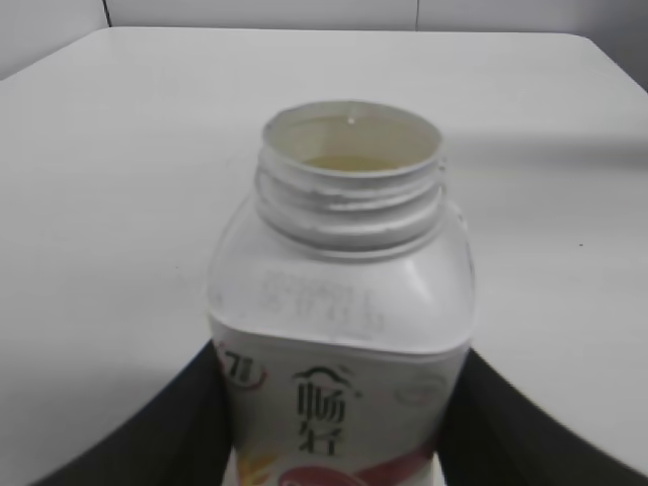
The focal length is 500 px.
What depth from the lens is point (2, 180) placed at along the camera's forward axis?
323mm

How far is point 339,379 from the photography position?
0.090 meters

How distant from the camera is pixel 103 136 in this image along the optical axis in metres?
0.377

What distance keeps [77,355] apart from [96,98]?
1.003 ft

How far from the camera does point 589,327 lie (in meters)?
0.214

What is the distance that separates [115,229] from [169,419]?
216 millimetres

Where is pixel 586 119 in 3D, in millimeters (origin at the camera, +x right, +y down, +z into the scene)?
(202, -82, 387)

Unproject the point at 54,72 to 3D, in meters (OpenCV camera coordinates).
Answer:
(-0.269, -0.153, 0.500)

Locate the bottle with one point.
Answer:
(344, 305)

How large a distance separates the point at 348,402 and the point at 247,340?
0.022m

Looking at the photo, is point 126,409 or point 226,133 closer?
point 126,409

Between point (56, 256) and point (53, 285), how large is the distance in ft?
0.076

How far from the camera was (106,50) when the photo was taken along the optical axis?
22.02 inches

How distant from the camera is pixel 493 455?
8.1 centimetres

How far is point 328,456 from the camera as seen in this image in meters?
0.101

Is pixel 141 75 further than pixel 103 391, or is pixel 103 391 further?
pixel 141 75

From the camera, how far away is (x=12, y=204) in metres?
0.299
